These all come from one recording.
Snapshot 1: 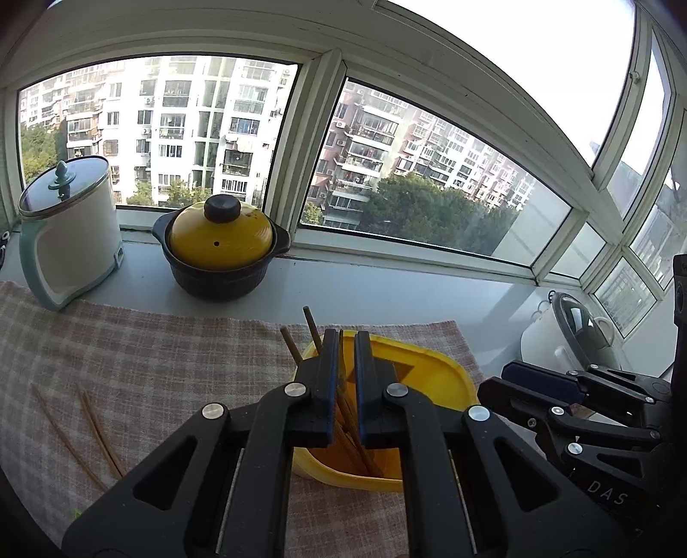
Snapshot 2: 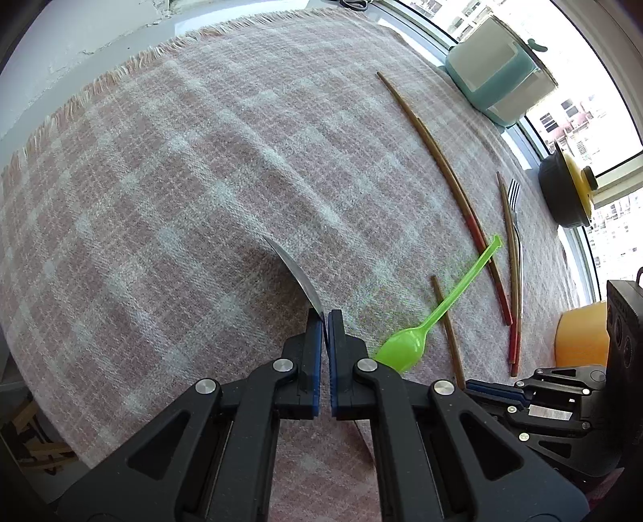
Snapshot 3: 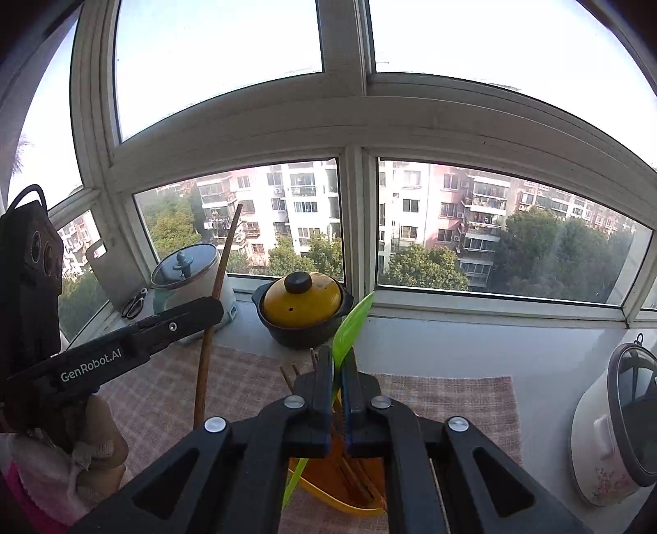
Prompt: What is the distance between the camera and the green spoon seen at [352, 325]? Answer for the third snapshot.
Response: roughly 11.8 cm

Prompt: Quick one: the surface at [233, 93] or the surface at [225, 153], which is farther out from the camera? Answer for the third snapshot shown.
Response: the surface at [225, 153]

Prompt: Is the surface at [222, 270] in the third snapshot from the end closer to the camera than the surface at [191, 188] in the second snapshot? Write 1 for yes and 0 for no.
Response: 0

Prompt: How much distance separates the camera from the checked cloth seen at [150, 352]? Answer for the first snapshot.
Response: roughly 24.4 cm

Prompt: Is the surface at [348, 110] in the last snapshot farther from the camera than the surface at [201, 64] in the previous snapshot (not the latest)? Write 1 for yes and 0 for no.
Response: 1

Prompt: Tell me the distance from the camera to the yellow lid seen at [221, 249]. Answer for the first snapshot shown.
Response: roughly 29.0 cm

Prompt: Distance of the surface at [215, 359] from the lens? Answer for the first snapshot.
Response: roughly 27.6 cm

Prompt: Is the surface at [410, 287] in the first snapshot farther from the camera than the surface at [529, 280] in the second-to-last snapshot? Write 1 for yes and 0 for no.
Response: 1

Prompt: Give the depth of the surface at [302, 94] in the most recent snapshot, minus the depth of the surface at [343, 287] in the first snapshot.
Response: -15.0 cm

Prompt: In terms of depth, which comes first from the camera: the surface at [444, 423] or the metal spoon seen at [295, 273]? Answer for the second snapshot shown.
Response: the surface at [444, 423]

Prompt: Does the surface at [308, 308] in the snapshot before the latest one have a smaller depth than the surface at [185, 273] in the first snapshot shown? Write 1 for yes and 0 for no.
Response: 1

